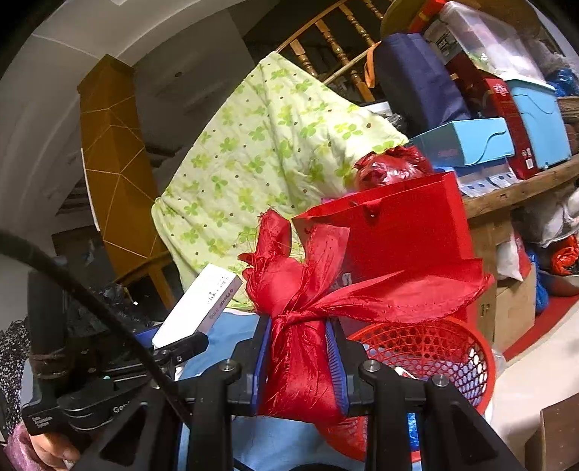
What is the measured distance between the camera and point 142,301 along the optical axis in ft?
4.01

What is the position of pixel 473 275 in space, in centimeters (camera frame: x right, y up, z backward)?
(10.5, -2.0, -10.0)

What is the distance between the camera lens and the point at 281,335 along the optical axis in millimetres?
99

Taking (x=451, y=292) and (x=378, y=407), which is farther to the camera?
(x=451, y=292)

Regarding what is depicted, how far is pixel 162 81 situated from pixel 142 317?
10.087 ft

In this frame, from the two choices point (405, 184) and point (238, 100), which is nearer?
point (405, 184)

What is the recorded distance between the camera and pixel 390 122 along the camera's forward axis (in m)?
0.64

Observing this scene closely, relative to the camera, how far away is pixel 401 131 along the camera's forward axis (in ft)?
2.04

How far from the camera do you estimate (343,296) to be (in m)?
0.11

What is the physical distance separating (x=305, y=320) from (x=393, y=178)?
1.488 ft

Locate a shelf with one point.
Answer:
[519, 186]

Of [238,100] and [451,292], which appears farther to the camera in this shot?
[238,100]

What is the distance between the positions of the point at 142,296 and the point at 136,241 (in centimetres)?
34.9

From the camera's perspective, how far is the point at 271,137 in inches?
47.90

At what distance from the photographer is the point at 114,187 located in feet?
3.73

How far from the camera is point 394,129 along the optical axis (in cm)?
61.6

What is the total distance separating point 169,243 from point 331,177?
105.7 centimetres

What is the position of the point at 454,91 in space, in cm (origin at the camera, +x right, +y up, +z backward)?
(47.9, 44.9, -46.0)
